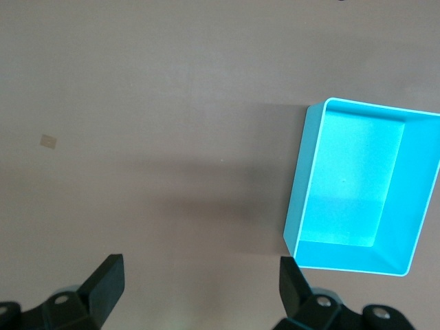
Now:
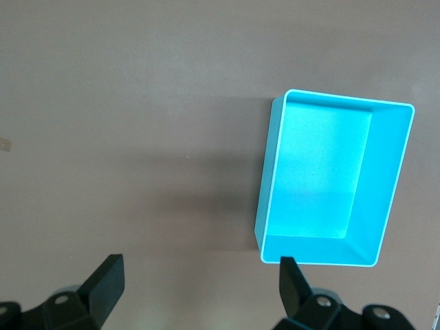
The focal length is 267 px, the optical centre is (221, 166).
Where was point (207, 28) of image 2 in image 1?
[248, 36]
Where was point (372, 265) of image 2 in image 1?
[403, 274]
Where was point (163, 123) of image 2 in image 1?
[201, 126]
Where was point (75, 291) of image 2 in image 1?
on the gripper
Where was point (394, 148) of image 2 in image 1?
[430, 159]
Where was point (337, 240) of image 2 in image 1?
[365, 249]
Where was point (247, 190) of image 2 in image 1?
[278, 195]
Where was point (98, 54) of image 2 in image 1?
[142, 59]
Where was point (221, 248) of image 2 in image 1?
[249, 251]
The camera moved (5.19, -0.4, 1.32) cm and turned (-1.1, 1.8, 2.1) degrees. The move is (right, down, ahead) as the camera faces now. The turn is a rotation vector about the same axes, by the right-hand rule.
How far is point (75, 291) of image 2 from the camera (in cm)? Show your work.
Match in image 1: it moves with the camera, so can't triangulate
Depth by eye ≈ 11.2 cm
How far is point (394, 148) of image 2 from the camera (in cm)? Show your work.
Match in image 1: (430, 159)
Lens distortion: small
With the camera's turn undone = (430, 159) rotated by (1.1, -1.8, -2.1) degrees = (417, 147)
Parallax in x = 417 - 394 = 23 px
Pixels from centre = 417 - 221 = 196 px
Depth = (focal length × move right - pixels from centre × move ahead) / parallax = (267 × 5.19 - 196 × 1.32) / 23 = (1385.73 - 258.72) / 23 = 1127.01 / 23 = 49.0 cm
